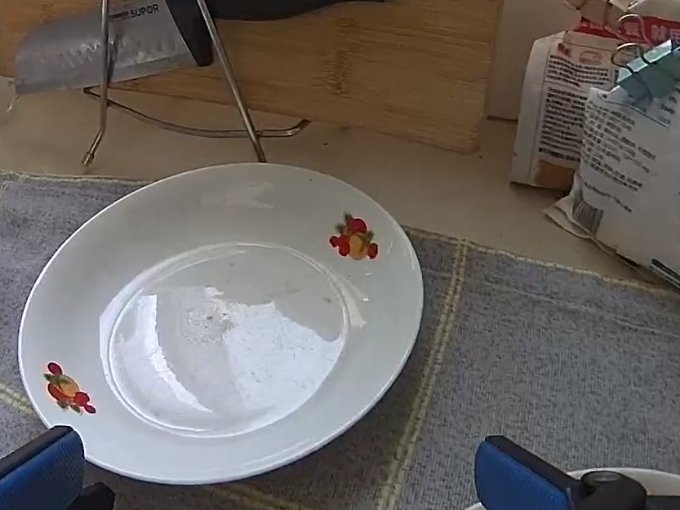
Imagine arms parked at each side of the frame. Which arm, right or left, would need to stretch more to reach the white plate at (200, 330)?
right
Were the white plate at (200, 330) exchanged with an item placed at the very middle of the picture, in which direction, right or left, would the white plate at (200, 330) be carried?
right
